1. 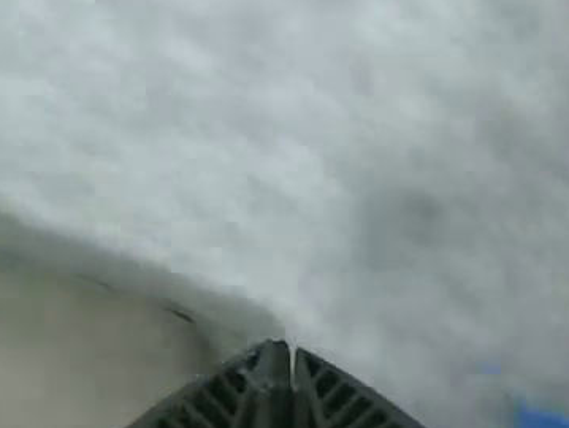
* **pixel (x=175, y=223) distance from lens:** 17 centimetres.
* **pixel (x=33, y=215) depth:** 16 centimetres.
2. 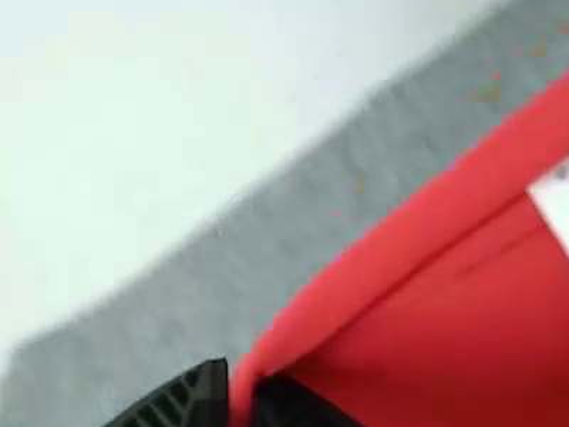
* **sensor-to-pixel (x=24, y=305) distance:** 49 centimetres.
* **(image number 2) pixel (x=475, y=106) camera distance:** 32 centimetres.
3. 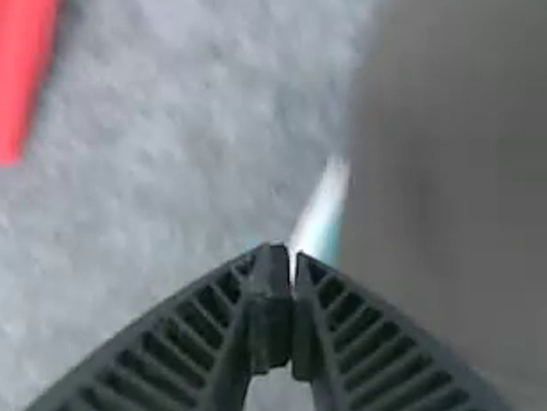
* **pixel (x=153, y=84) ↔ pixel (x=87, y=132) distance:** 3 centimetres.
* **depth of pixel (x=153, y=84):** 28 centimetres.
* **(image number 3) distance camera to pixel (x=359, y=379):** 11 centimetres.
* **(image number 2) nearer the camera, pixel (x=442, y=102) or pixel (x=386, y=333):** Pixel (x=386, y=333).
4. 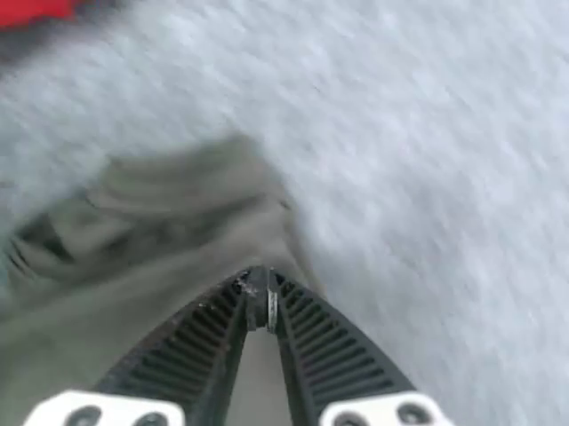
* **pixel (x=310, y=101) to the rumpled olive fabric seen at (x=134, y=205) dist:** 9 centimetres.
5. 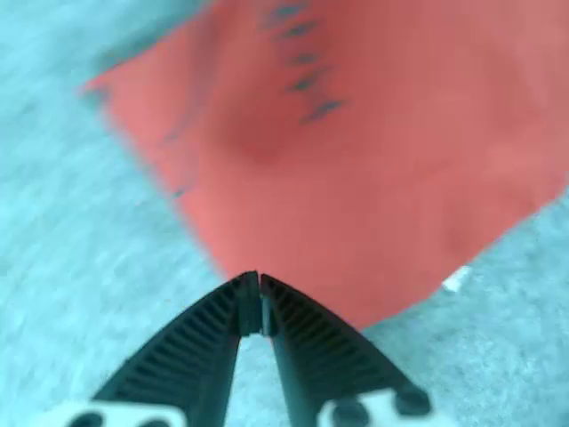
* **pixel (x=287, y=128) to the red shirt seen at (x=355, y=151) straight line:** 3 centimetres.
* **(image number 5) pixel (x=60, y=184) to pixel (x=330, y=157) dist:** 13 centimetres.
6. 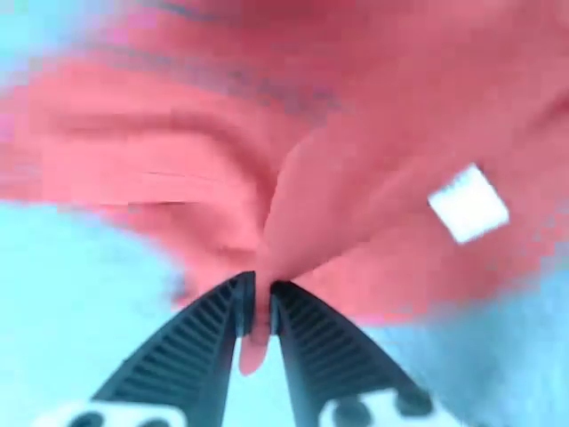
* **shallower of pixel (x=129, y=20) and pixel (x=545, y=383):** Pixel (x=129, y=20).
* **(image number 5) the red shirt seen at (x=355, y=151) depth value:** 18 centimetres.
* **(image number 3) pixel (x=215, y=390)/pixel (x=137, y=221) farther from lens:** Pixel (x=137, y=221).
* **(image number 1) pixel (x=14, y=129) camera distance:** 16 centimetres.
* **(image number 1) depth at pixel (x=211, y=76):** 16 centimetres.
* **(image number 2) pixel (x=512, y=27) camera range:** 32 centimetres.
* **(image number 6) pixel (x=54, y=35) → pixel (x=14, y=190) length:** 9 centimetres.
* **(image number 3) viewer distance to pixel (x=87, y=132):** 28 centimetres.
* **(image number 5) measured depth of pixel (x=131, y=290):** 21 centimetres.
